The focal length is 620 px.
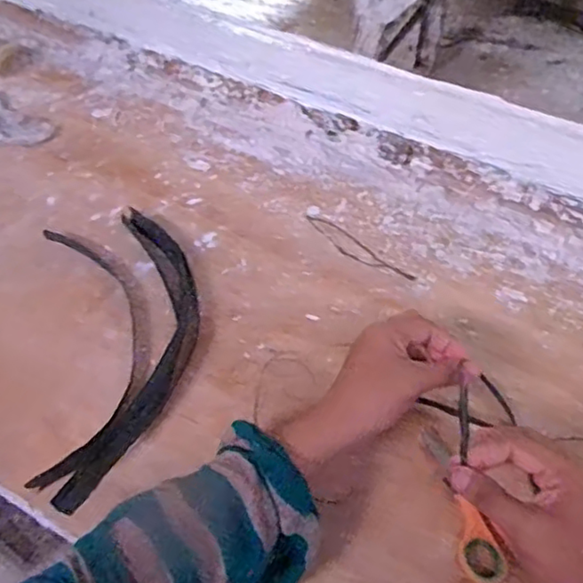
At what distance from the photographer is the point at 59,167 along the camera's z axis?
2.241ft

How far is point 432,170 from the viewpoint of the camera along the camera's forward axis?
68.1 centimetres

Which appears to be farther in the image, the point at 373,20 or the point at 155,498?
the point at 373,20

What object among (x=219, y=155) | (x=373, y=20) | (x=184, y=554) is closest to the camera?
(x=184, y=554)

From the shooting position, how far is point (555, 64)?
7.418 ft

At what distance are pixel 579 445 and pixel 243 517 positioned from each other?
26.9 cm

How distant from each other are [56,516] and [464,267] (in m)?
0.413

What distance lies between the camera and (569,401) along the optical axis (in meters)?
0.511

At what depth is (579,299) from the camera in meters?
0.575

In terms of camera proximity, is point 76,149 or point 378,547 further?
point 76,149

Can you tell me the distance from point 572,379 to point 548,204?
0.628ft

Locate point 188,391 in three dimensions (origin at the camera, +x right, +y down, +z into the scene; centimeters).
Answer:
(-8.3, 8.1, 50.6)

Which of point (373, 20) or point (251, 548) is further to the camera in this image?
point (373, 20)

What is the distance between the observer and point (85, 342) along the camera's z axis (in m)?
0.542

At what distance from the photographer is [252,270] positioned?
593 millimetres

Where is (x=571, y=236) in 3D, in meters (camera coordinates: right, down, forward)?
(0.279, -0.054, 0.620)

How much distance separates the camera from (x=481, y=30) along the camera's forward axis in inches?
90.98

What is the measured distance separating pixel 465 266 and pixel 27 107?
53.9 centimetres

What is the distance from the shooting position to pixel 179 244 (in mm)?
612

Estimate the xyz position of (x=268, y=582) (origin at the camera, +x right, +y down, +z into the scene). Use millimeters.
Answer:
(-15, 187, 399)

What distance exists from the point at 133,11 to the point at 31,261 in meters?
0.374

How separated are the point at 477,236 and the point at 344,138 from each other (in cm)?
18.8

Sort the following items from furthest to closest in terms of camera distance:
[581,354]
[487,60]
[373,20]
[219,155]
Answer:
[487,60] > [373,20] > [219,155] > [581,354]
